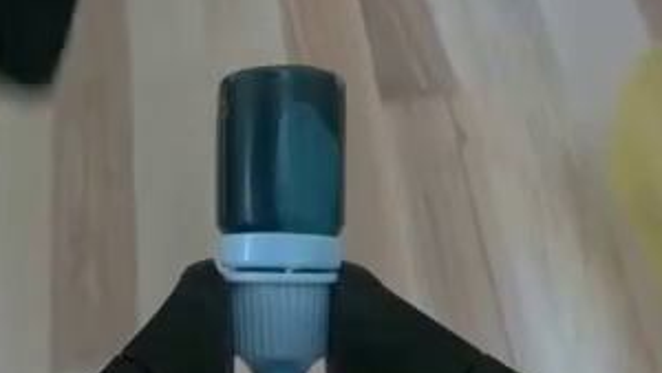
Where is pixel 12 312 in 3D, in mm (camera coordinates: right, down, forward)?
(-160, 64, 342)

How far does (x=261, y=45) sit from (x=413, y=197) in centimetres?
11.8

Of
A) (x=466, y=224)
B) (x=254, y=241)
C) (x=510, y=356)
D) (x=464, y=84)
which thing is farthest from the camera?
(x=464, y=84)

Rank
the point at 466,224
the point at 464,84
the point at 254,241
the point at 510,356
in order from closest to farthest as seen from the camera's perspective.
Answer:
the point at 254,241 < the point at 510,356 < the point at 466,224 < the point at 464,84

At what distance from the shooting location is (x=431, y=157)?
360 mm

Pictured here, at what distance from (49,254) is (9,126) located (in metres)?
0.084

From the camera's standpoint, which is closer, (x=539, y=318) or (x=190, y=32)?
(x=539, y=318)

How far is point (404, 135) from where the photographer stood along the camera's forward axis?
14.37 inches

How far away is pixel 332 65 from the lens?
1.256 ft

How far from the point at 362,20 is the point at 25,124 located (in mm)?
195

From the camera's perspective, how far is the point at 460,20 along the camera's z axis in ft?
1.271

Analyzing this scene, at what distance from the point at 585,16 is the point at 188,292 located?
13.34 inches

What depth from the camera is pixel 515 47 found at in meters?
0.380

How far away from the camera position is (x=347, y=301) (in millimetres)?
93

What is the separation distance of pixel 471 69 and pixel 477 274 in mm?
106

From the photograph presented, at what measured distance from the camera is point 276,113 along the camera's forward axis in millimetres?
100

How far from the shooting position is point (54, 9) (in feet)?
0.425

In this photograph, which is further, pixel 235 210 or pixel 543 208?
pixel 543 208

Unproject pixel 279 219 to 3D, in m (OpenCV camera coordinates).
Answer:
(-0.007, 0.004, 0.098)

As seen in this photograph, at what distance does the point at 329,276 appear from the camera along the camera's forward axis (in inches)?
3.99

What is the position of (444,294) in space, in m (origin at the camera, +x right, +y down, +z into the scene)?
(0.049, 0.048, 0.335)

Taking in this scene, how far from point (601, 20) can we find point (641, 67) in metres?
0.079

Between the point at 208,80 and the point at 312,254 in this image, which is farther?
the point at 208,80
